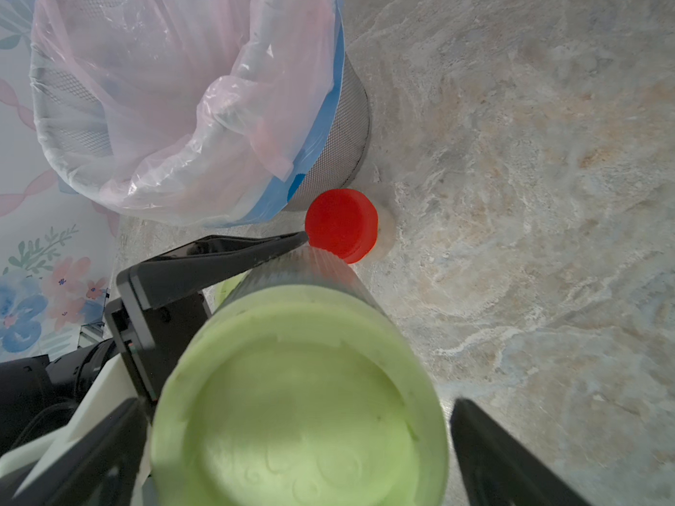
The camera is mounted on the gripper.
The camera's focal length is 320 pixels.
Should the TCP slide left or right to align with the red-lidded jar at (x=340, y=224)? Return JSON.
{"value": "right"}
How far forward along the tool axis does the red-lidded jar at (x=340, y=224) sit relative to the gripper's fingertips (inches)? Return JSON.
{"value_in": 8.7}
